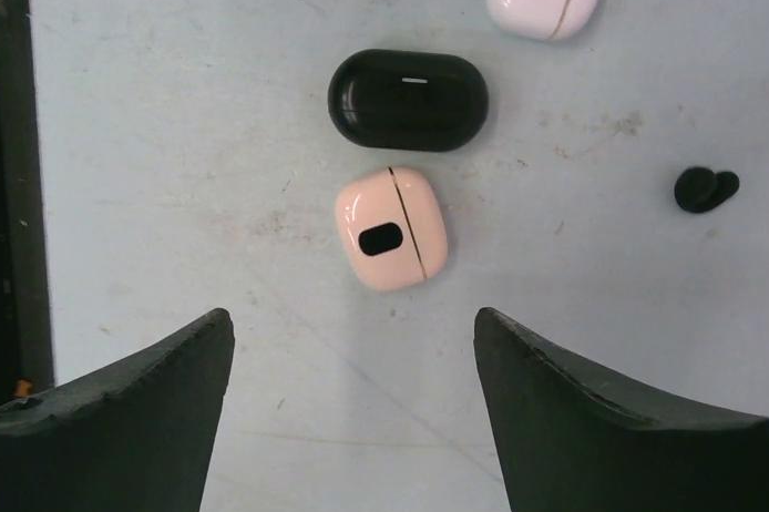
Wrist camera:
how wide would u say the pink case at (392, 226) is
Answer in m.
0.043 m

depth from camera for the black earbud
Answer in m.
0.215 m

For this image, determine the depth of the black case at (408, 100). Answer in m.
0.190 m

